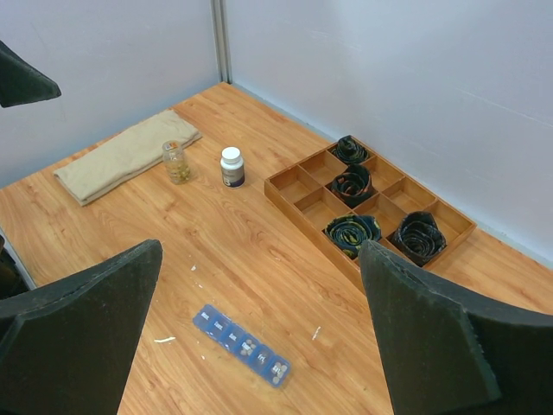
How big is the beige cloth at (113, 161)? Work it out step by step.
Physical size ≈ 32.6 cm
Edge pixels: (66, 189), (185, 121)
Apparent size = √((185 - 66)² + (189 - 121)²) = 137 px
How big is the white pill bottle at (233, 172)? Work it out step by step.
Physical size ≈ 9.3 cm
Edge pixels: (230, 147), (235, 187)
Apparent size = √((235 - 230)² + (187 - 147)²) = 40 px
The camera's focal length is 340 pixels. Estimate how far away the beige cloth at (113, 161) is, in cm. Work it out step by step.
Depth = focal length · physical size / apparent size = 340 · 32.6 / 137 = 80.9 cm
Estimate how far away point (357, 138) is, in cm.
84.6
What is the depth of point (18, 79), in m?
0.327
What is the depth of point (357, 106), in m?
0.794
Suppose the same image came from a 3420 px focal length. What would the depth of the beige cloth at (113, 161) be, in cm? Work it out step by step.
Depth = focal length · physical size / apparent size = 3420 · 32.6 / 137 = 813.8 cm
